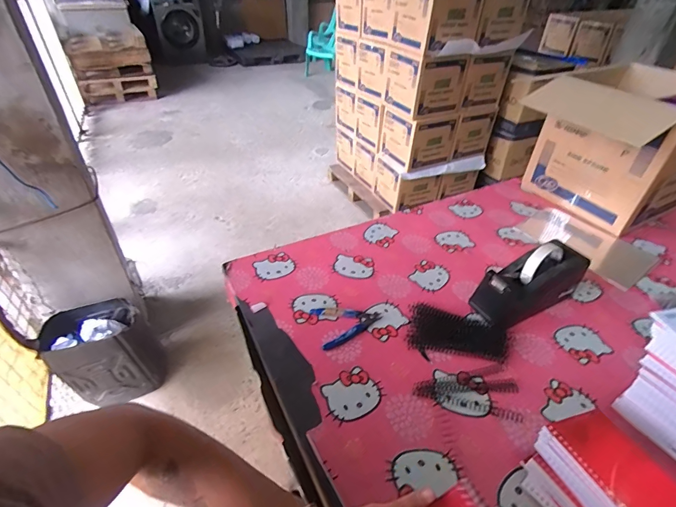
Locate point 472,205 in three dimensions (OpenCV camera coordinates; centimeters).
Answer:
(35.4, -12.7, 97.8)

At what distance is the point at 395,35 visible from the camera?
6.492ft

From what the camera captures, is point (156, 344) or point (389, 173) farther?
point (389, 173)

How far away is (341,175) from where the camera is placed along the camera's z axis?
9.622 feet

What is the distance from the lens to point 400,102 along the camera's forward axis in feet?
6.78

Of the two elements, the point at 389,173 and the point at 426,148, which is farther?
the point at 389,173

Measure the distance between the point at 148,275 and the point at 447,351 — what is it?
198.7 cm

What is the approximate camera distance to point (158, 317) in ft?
5.88

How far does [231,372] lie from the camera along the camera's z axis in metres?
1.60

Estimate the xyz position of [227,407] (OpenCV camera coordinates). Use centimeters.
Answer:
(-44.1, 61.3, 148.0)

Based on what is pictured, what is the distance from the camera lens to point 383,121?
230.9cm

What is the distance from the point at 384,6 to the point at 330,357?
2.13 metres

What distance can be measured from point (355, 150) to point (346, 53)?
63.4cm

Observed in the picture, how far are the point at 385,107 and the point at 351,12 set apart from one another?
27.69 inches

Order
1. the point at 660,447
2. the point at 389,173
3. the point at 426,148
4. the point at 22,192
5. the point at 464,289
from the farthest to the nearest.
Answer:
the point at 389,173
the point at 426,148
the point at 22,192
the point at 464,289
the point at 660,447

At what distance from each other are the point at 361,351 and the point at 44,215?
1168 millimetres

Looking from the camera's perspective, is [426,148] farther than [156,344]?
Yes

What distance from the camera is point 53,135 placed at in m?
1.09

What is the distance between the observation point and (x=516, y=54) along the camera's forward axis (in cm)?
215.8

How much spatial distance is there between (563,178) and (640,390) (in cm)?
62.4

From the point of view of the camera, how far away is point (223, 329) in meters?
1.77

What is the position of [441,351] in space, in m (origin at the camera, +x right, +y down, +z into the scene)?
(0.170, 0.159, 0.606)

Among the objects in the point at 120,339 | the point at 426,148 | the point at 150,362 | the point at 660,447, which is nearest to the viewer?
the point at 660,447
